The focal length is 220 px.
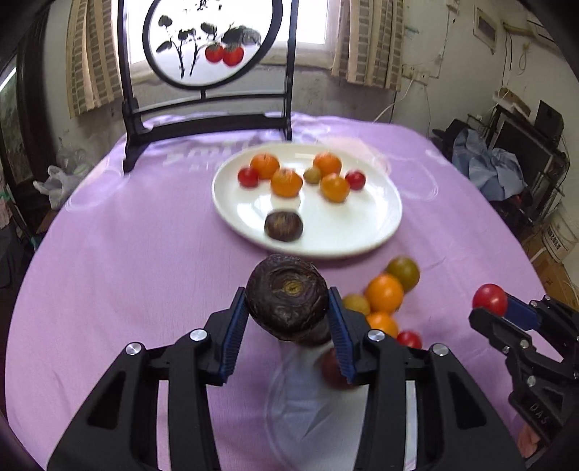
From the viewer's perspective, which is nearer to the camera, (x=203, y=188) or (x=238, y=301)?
(x=238, y=301)

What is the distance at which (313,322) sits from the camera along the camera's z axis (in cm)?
10.2

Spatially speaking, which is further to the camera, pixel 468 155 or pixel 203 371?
pixel 468 155

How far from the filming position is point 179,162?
36.3 centimetres

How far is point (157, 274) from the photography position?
0.695ft

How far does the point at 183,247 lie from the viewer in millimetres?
239

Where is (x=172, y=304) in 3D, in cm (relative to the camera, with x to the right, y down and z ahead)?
(-11.2, 6.5, 19.2)

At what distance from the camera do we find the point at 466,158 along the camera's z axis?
775mm

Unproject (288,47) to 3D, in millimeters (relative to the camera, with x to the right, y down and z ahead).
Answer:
(3, -351, 299)

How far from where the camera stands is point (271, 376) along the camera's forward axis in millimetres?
158

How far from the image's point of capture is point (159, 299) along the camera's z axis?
19.3 cm

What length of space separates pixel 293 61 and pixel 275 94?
80 millimetres

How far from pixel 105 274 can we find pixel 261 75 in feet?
3.291

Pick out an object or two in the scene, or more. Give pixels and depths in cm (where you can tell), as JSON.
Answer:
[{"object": "dark wrinkled fruit", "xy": [287, 296], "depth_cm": 10.5}, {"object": "black wooden screen", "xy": [206, 73], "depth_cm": 31.6}, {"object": "white plate", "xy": [380, 232]}]

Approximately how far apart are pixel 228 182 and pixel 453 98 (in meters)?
1.461

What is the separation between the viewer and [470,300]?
8.06 inches

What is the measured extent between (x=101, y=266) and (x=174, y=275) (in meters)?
0.113

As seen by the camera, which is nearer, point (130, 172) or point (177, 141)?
point (130, 172)
